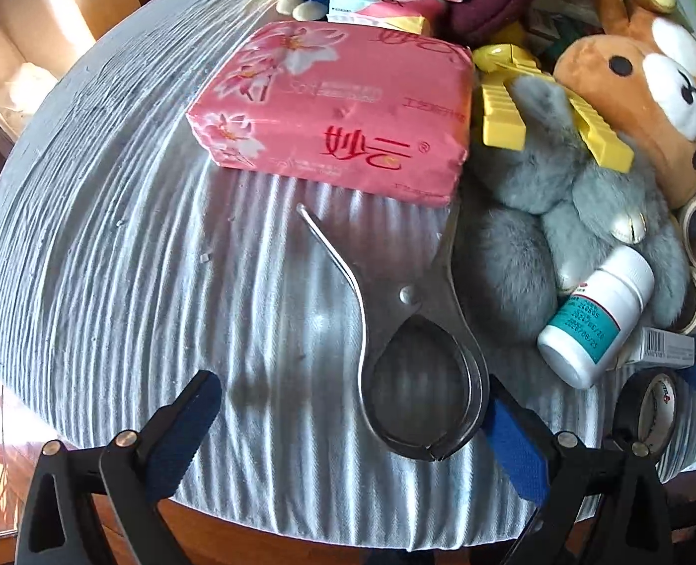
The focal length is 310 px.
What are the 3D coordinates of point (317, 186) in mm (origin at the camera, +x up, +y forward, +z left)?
(45, 139, 14)

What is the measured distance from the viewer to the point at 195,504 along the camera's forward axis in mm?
94

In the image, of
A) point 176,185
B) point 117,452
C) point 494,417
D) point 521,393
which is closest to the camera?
point 117,452

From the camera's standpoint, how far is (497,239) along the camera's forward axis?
11.0 centimetres

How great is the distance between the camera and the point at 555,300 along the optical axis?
0.102m

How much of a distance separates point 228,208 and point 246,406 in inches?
3.57

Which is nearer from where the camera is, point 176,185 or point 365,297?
point 365,297

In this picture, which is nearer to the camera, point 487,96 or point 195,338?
point 487,96

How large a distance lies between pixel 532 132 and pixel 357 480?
0.482 ft

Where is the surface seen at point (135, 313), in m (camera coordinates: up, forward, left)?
(-0.014, 0.120, 0.101)

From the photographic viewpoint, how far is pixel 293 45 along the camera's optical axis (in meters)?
0.108

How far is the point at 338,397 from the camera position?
0.364 ft

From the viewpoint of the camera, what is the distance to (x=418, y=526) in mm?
93

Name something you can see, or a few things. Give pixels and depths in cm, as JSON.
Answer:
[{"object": "plush", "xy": [562, 184], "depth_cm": 9.0}, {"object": "bottle", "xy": [596, 316], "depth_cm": 8.6}, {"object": "yellow comb", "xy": [502, 105], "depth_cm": 8.4}, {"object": "pink tissue pack", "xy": [338, 110], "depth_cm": 9.5}]

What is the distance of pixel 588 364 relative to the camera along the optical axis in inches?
3.28

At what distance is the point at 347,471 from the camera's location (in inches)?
4.00

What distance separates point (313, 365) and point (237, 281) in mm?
48

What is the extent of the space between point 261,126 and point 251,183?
0.043 metres
